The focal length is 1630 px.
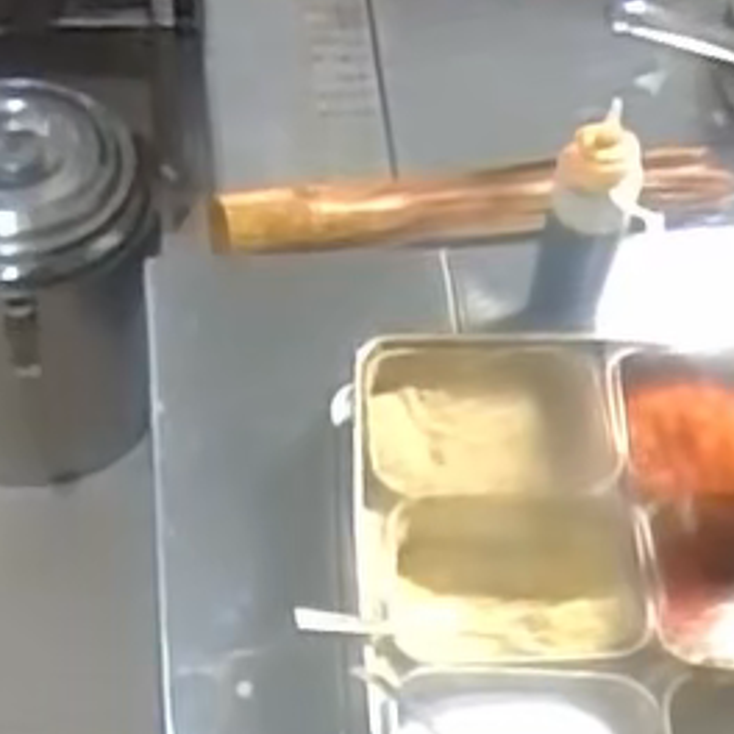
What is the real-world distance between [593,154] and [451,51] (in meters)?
0.438

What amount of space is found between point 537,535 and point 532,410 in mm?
94

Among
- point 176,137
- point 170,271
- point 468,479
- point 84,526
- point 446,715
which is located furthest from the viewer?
point 176,137

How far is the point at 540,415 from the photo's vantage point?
94.8 cm

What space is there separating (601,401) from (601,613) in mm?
158

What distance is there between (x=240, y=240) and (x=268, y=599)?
266mm

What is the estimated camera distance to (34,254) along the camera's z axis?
1.524 meters

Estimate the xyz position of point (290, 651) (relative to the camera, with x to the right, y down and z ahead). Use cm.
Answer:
(-4.0, 15.1, 85.5)

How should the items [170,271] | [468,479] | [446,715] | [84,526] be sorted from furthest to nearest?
[84,526]
[170,271]
[468,479]
[446,715]

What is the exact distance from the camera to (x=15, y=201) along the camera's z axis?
61.39 inches

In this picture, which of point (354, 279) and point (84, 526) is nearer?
point (354, 279)

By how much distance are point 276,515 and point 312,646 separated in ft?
0.286

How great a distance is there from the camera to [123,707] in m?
1.608

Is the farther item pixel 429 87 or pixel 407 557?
pixel 429 87

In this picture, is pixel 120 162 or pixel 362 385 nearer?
pixel 362 385

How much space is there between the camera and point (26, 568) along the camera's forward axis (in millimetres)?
1697

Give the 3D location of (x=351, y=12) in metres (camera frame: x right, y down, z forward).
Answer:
(-0.013, -0.276, 1.288)

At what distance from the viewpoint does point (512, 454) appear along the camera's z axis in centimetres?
93.0

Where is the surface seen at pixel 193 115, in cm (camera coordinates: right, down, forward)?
(-21.9, -31.6, 206.0)

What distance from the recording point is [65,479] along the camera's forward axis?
173.6 centimetres

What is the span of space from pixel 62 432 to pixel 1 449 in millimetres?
89

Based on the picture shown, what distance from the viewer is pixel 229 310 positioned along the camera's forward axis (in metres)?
1.015

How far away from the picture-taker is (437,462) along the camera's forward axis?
915 mm
